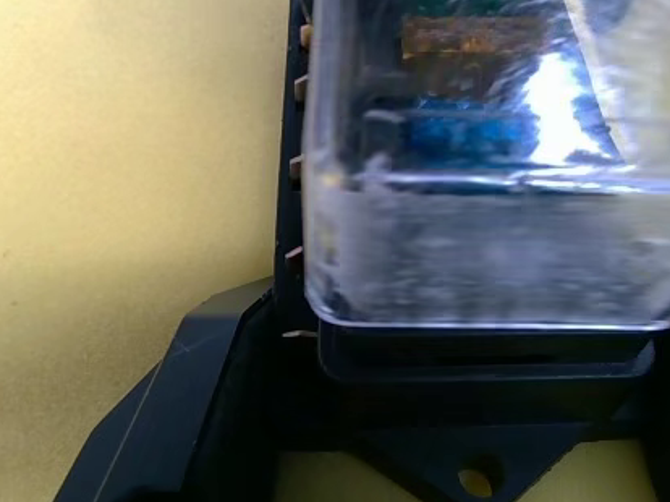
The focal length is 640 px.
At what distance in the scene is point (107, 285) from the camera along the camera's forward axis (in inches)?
4.08

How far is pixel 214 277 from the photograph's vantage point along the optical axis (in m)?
0.10

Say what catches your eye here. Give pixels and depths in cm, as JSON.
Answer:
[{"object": "black fuse box", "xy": [476, 400], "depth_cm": 7.4}]

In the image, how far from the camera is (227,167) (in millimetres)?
117

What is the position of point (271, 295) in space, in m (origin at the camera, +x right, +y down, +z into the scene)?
(-0.008, 0.006, 0.082)

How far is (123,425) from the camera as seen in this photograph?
6.5cm

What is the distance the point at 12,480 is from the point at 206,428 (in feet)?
0.13

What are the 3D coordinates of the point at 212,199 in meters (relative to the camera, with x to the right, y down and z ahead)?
(-0.021, -0.009, 0.113)

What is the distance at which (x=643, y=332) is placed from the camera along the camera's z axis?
67 mm

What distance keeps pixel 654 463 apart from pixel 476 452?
0.077 feet

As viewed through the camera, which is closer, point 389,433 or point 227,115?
point 389,433

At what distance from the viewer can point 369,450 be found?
0.08 metres

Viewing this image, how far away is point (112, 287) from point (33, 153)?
0.121 feet

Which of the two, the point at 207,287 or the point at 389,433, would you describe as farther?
the point at 207,287

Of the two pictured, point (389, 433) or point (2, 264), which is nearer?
point (389, 433)

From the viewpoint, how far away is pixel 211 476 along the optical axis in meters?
0.06

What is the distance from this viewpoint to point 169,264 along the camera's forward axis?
105mm

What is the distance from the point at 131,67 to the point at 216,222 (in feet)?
0.16
